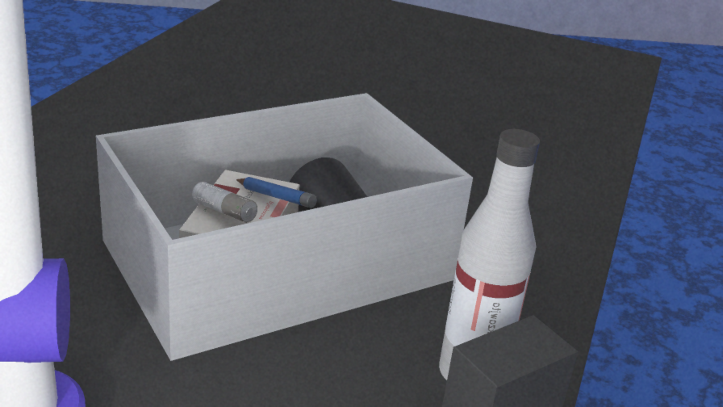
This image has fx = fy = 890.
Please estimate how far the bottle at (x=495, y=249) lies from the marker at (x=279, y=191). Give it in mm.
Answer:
about 232 mm
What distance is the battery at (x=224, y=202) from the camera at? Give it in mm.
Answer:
about 809 mm
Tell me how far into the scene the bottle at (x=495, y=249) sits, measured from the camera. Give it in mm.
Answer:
about 698 mm
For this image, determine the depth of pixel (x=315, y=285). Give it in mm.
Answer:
about 813 mm
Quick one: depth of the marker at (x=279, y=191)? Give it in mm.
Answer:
about 836 mm
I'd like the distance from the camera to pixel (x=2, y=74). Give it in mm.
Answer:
about 535 mm
